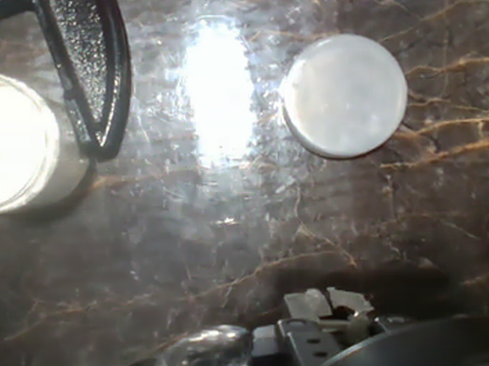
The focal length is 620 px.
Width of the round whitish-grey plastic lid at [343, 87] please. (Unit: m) Roughly 0.06 m.
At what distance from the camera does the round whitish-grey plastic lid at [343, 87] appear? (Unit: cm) Roughly 32 cm from the viewpoint.
